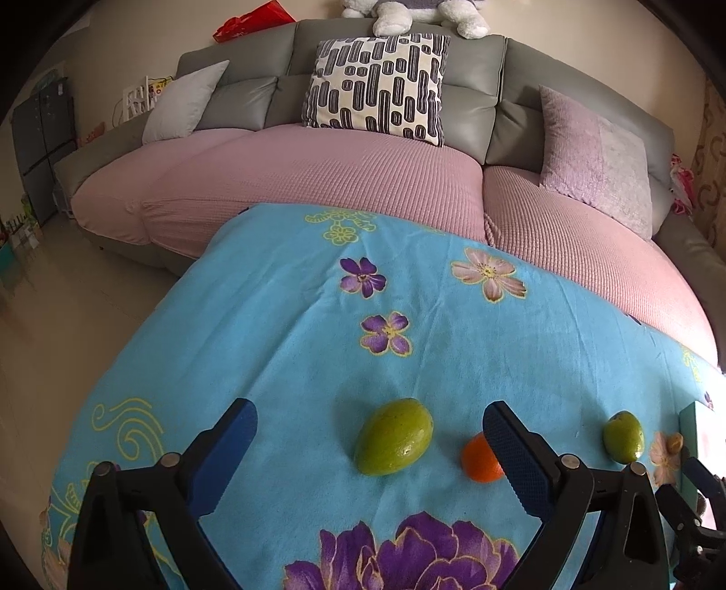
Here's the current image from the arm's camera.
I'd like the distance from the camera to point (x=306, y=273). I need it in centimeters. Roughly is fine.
25 centimeters.
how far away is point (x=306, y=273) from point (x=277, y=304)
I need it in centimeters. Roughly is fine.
4 centimeters.
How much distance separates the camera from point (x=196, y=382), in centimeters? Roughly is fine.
17 centimeters.
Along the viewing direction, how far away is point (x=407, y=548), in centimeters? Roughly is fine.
12 centimeters.
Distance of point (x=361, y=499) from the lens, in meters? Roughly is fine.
0.14 meters.
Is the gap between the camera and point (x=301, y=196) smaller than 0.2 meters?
No.
